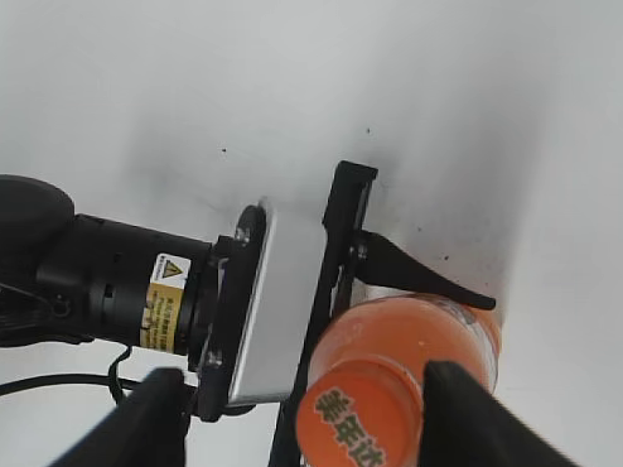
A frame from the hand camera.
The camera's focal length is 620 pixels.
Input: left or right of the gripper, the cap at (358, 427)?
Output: I'd say right.
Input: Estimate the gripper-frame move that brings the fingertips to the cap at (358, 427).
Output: Go 1.3 cm to the right, 2.1 cm down and 2.2 cm forward.
